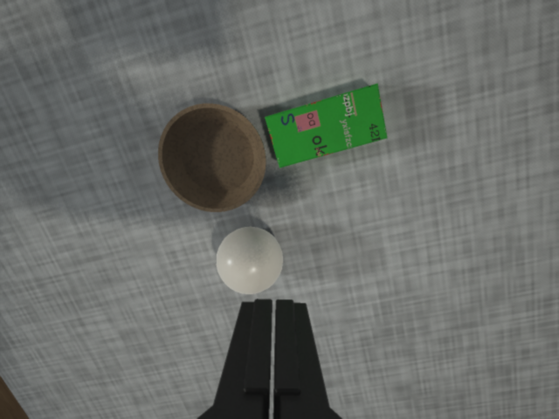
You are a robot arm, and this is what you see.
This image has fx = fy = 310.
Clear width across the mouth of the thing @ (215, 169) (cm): 5.7
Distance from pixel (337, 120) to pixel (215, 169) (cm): 7.8
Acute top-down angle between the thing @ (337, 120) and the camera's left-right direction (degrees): 16
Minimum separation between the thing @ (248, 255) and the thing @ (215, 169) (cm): 1.3
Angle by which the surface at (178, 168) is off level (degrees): 53
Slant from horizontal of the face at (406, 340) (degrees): 0
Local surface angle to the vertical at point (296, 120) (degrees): 90
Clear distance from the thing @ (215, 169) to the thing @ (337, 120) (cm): 0.5
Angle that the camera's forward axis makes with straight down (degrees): 18
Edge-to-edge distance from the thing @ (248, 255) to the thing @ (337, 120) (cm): 3.9
